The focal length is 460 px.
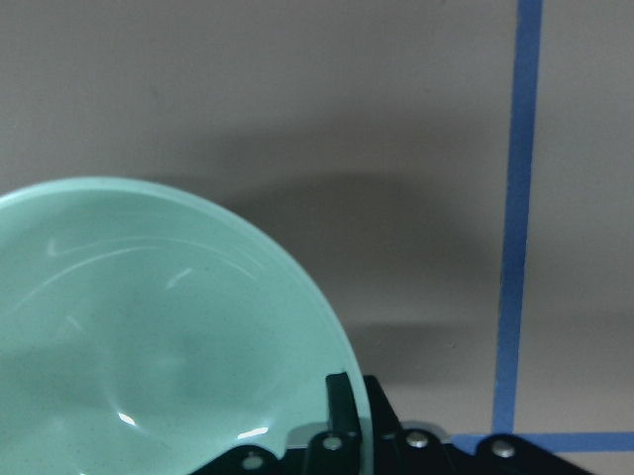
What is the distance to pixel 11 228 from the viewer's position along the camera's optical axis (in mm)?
136

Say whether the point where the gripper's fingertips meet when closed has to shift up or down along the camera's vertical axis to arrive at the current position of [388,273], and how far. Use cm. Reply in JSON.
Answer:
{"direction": "up", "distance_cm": 4.3}

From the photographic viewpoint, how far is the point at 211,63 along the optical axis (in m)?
0.175

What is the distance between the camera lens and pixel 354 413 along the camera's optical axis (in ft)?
0.428

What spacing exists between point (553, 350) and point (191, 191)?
0.163 metres

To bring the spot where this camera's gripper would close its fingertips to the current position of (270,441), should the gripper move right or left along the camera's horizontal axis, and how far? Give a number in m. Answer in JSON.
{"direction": "left", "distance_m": 0.031}

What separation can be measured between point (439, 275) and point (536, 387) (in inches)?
2.58

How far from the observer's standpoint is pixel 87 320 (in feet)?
0.549

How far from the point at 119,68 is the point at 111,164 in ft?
0.120

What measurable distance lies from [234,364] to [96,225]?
0.072m

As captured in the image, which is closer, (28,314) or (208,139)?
(28,314)

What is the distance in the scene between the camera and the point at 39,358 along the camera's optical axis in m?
0.163

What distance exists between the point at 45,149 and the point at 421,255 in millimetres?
155

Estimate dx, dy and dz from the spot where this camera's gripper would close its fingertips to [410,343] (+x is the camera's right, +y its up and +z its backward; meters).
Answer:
(0.026, 0.014, -0.032)

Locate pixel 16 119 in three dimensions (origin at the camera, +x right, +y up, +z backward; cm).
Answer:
(-11.8, 4.7, -17.8)

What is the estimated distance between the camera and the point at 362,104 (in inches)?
6.98

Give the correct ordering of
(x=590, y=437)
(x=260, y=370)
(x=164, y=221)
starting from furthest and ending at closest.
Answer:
(x=590, y=437)
(x=260, y=370)
(x=164, y=221)

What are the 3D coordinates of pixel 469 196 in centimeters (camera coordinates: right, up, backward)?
(5.9, 1.7, -18.2)

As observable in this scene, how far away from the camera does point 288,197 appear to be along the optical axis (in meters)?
0.183

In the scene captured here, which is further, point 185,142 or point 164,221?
point 185,142

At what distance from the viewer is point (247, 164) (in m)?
0.181

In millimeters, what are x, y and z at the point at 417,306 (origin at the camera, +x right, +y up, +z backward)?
(40, -28, -190)

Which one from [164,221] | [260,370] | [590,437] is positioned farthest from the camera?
[590,437]

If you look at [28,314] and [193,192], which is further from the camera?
[193,192]

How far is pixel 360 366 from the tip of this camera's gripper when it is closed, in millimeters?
35

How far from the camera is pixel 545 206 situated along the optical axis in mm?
183

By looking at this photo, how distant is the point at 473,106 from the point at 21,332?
18.4 centimetres
